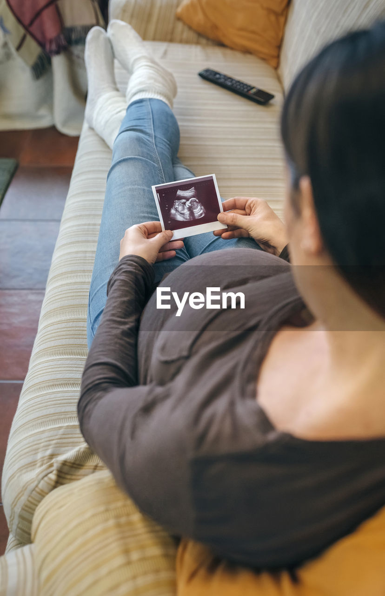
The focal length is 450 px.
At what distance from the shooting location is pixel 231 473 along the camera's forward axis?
0.46m

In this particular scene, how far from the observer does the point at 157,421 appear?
0.52 m

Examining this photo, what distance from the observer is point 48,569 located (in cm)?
54

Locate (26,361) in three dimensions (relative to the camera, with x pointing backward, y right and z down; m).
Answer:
(-1.33, -0.50, 0.19)

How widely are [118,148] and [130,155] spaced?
0.20 ft

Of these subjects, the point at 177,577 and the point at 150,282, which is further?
the point at 150,282

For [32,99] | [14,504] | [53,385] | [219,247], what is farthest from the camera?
[32,99]

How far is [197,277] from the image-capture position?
753mm

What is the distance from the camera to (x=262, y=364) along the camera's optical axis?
1.75ft

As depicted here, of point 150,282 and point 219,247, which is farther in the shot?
point 219,247

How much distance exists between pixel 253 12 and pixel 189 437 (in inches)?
66.6

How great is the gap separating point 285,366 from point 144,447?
0.61 feet

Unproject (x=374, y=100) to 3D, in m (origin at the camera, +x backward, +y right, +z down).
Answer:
(-0.32, 0.13, -0.14)

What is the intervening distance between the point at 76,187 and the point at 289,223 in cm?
99

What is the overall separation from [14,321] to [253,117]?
1.04 meters

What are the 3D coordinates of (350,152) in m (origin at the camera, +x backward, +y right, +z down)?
(-0.33, 0.12, -0.11)

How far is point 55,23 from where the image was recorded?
1.85 m

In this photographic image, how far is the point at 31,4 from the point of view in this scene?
1.80 m

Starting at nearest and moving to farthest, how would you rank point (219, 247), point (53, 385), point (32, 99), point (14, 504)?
1. point (14, 504)
2. point (53, 385)
3. point (219, 247)
4. point (32, 99)

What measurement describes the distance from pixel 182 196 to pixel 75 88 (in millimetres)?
1402

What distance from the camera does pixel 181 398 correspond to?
1.73 feet

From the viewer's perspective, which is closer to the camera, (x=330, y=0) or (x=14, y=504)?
(x=14, y=504)

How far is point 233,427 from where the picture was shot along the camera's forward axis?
47cm
